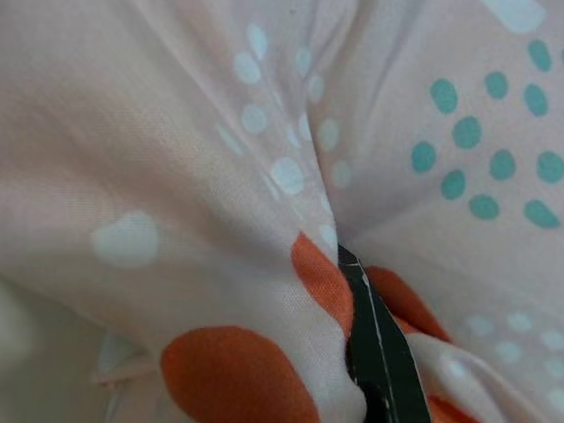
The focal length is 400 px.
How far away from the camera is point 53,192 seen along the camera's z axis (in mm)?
62

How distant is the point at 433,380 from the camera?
80 millimetres

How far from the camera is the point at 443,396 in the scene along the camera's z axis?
7.9cm

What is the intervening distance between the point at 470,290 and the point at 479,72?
0.047 m

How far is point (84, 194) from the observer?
62mm

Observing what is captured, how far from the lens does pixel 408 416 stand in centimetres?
6.1

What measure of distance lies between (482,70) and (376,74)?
0.076 feet

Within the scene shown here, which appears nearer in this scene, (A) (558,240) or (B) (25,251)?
(B) (25,251)

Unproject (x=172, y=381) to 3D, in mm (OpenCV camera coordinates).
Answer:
(-17, 26, 60)

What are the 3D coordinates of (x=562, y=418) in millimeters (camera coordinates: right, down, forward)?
(61, 45, 86)

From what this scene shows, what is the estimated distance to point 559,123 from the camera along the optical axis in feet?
0.288

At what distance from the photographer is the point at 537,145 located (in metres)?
0.086

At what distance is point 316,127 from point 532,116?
0.154ft

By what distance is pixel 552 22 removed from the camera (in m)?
0.091

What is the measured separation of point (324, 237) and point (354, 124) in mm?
25

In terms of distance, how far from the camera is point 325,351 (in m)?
0.063

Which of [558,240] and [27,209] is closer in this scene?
[27,209]

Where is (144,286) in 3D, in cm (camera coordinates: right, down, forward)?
(-2.1, 1.1, 6.2)

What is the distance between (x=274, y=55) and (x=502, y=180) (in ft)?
0.180

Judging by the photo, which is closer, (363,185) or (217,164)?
(217,164)
